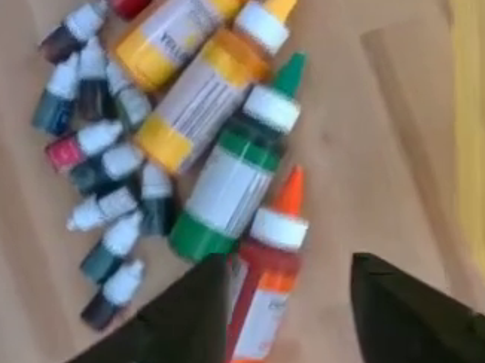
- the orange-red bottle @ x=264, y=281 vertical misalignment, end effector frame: 0.070 meters down
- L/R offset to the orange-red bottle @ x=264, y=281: 0.005 meters to the left
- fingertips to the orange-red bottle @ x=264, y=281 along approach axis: 0.116 meters
